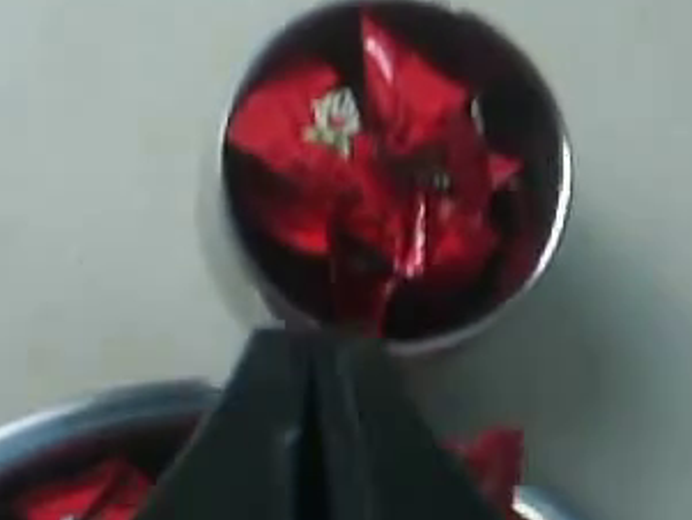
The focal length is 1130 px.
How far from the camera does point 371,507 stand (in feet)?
0.277

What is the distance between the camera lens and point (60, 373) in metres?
0.272

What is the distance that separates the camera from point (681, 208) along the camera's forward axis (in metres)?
0.293

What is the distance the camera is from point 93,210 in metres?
0.276

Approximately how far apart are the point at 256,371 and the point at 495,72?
12.9cm

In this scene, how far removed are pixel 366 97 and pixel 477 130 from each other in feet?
0.076

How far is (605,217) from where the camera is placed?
291 mm

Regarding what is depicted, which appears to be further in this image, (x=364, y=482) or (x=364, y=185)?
(x=364, y=185)

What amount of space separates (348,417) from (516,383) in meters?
0.192

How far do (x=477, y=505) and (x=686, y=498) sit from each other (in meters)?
0.217

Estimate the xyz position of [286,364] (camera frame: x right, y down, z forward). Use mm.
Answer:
(-6, 10, 107)

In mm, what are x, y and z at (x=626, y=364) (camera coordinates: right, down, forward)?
(69, 25, 288)

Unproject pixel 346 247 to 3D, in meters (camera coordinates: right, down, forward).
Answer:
(0.000, -0.002, 0.211)

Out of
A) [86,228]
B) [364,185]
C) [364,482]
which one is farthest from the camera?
[86,228]

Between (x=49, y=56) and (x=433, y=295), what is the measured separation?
12.4 cm

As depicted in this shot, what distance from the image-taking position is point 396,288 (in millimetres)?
214

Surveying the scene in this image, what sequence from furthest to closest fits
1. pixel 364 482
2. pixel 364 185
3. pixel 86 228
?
pixel 86 228 > pixel 364 185 > pixel 364 482

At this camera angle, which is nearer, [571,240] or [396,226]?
[396,226]

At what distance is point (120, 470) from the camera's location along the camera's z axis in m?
0.242

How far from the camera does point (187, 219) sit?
10.96 inches

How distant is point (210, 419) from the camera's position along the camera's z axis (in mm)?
98

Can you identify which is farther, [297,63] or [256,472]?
[297,63]
